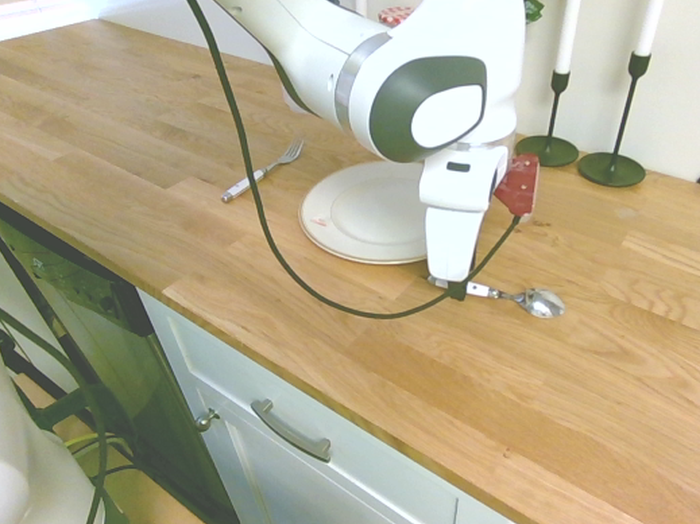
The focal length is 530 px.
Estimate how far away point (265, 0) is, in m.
0.395
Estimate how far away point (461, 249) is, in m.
0.481
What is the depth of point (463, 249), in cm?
48.1
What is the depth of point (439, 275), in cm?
50.5
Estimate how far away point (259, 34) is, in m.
0.415
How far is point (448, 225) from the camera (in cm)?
47.6
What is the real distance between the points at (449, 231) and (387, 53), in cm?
16.4
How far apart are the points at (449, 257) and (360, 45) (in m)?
0.199
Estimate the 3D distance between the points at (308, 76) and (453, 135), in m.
0.132
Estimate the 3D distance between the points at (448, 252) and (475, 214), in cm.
4.3
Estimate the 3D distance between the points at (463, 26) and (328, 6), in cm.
12.2
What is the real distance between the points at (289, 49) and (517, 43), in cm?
18.6
